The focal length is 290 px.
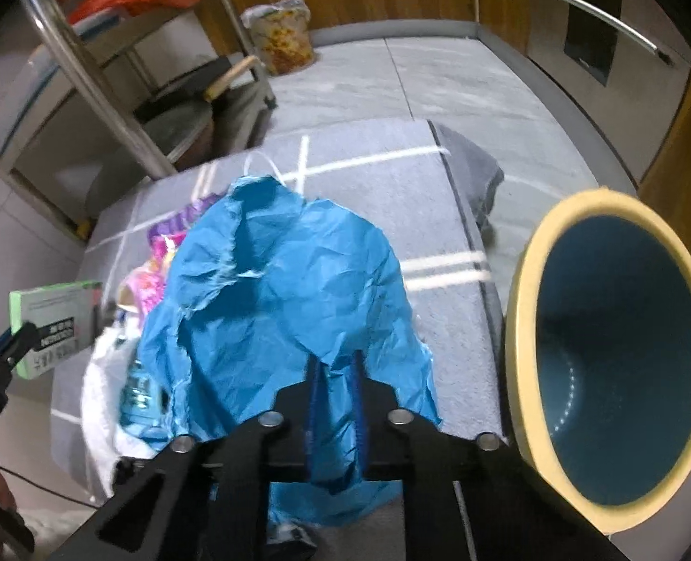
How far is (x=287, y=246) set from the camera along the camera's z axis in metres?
0.13

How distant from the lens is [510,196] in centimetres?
48.4

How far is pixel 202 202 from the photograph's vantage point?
0.777 ft

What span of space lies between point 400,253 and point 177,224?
0.664 ft

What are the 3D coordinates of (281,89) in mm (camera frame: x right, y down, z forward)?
(-216, -673, 838)

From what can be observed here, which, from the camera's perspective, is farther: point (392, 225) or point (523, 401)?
point (392, 225)

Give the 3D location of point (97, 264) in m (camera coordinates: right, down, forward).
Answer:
(-0.336, -0.026, 0.286)

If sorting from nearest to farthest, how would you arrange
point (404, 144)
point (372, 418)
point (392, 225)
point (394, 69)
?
point (372, 418)
point (392, 225)
point (404, 144)
point (394, 69)

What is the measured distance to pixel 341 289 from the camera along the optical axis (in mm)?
123

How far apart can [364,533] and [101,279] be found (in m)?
0.39

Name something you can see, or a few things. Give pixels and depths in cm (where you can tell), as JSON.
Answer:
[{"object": "bagged container", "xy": [285, 34]}, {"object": "crumpled blue paper sheet", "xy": [280, 291], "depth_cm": 13.0}]

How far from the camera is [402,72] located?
2.514ft

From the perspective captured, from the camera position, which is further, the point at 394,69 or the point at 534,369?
the point at 394,69

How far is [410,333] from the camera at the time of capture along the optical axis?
0.14m

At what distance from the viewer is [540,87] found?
58.7 centimetres

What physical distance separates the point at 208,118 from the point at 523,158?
65.3 cm

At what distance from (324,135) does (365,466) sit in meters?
0.30

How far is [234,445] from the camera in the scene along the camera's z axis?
62 millimetres
